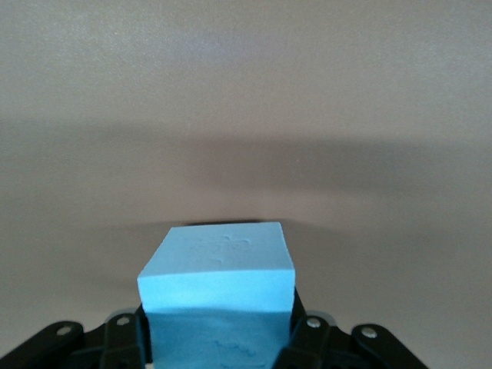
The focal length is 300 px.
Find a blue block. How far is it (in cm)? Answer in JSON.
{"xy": [216, 284], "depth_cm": 11.6}
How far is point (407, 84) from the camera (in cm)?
15.9
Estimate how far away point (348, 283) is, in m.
0.190
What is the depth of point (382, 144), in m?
0.167
